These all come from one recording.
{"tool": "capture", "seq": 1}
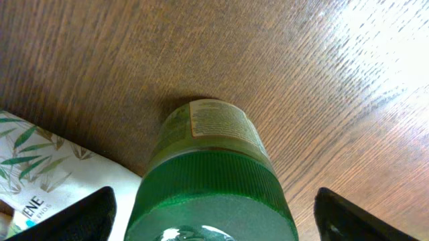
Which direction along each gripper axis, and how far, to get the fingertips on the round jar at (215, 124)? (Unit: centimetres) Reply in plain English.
It's 0.2 centimeters right, 2.4 centimeters up and 2.6 centimeters forward.
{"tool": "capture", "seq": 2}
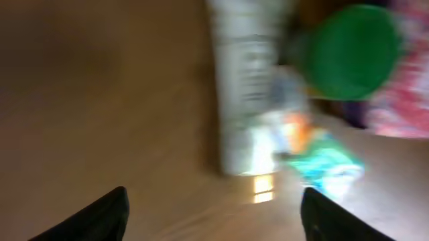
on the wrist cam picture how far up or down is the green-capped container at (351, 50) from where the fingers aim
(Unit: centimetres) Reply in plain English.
Jog 5.3 centimeters up.
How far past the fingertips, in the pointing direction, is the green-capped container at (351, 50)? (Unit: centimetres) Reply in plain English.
I'd say 8.8 centimeters.
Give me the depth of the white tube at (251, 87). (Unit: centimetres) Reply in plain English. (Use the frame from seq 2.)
18.6 centimeters.
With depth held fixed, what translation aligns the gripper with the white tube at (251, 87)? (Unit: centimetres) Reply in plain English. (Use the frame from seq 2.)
The offset is 3.3 centimeters right and 1.9 centimeters up.
